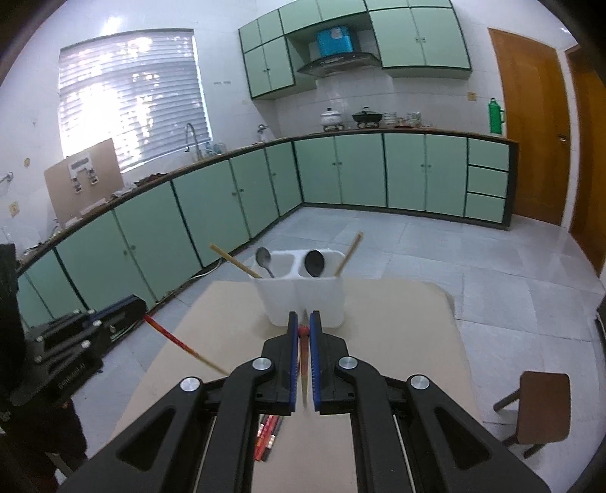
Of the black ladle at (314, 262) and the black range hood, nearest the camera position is the black ladle.
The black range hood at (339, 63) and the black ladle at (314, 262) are 217.6 cm apart.
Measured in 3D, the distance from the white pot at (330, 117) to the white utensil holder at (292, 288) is 221.3 cm.
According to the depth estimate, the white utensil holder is 35.6 cm from the camera.
